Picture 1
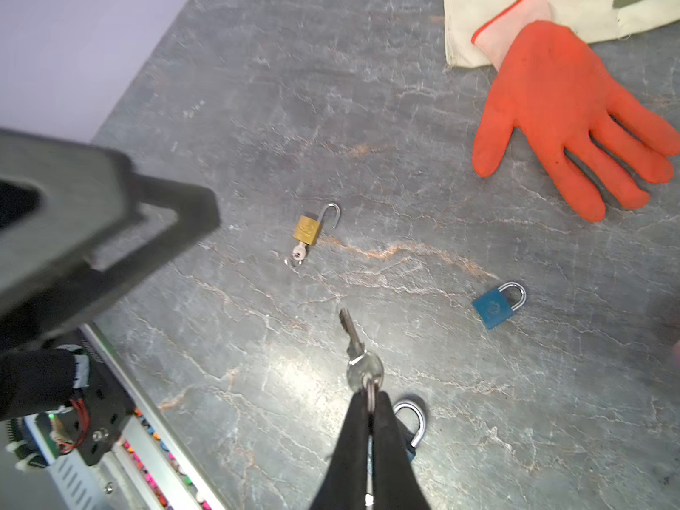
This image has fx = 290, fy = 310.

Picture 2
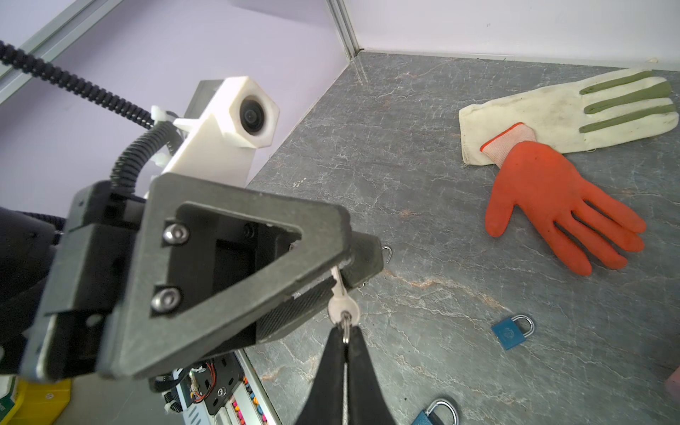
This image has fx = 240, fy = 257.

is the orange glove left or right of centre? right
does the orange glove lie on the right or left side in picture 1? right
